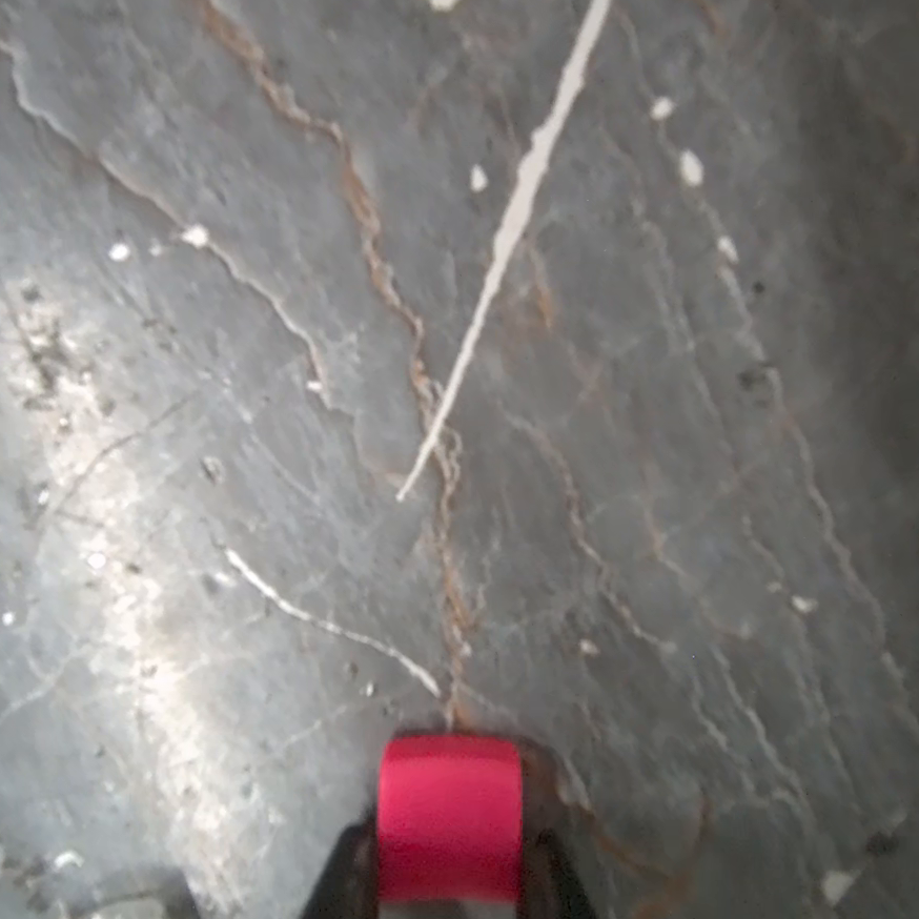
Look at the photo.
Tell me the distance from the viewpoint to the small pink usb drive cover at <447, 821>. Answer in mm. Approximately 88 mm.
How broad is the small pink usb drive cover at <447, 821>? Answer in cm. Approximately 1.8 cm.
